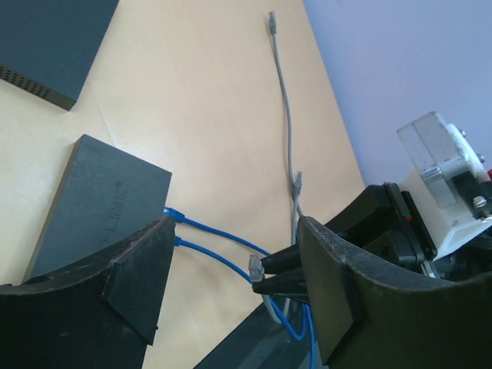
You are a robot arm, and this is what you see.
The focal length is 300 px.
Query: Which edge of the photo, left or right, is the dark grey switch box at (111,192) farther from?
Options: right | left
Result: right
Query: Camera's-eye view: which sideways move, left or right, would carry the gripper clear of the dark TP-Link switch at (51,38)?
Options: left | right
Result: right
